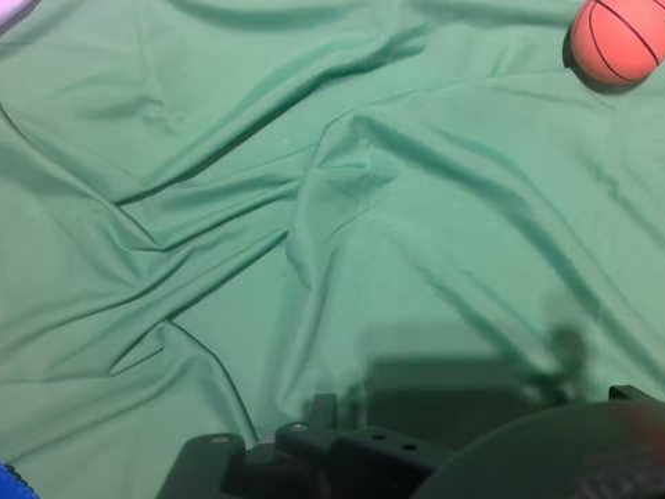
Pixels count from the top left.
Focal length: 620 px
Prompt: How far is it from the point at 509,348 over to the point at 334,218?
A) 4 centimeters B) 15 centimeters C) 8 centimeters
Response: B) 15 centimeters

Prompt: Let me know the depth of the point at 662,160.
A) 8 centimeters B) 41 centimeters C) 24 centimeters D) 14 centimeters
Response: B) 41 centimeters

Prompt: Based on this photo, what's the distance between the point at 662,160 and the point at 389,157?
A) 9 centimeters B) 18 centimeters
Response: B) 18 centimeters

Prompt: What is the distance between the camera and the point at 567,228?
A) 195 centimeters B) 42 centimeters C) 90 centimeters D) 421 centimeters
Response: B) 42 centimeters

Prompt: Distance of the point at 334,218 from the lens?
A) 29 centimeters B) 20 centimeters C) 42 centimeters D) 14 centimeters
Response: C) 42 centimeters

